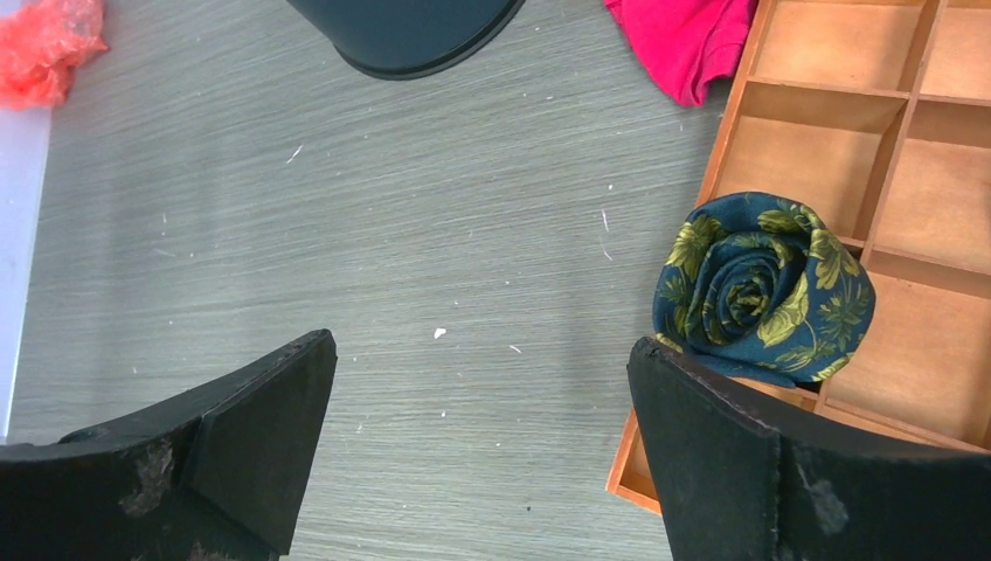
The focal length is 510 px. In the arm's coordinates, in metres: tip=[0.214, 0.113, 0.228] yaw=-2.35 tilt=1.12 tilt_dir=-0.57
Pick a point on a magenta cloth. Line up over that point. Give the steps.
Magenta cloth: pixel (686, 34)
Going straight down, the gripper lands at: (609, 371)
Gap right in the picture ≈ 0.068 m
Gap up in the picture ≈ 0.224 m
Picture right, in the arm's axes = (cos(yaw), sin(yaw)) = (cos(-2.35), sin(-2.35)) = (-0.703, -0.711)
Picture up, in the arm's axes = (-sin(yaw), cos(yaw)) = (0.711, -0.703)
Move = gap right · picture right + gap up · picture up = 0.068 · (-0.703, -0.711) + 0.224 · (0.711, -0.703) = (0.111, -0.206) m
New position = tip + move = (0.214, 0.113) + (0.111, -0.206) = (0.325, -0.093) m
Distance to move = √(0.111² + (-0.206)²) = 0.234 m
Lined up before moving (within 0.02 m)? 0.234 ≥ 0.02, so no
